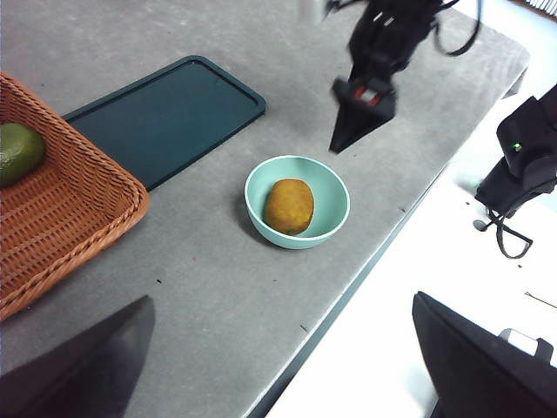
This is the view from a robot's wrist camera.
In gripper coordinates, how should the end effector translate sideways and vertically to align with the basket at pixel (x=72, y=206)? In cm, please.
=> 23.4 left, 7.8 down
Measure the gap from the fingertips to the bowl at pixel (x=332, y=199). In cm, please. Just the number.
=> 35.9
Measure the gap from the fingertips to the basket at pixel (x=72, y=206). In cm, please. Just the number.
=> 39.1
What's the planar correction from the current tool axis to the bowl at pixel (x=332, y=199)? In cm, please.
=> 5.5 right, 8.5 down
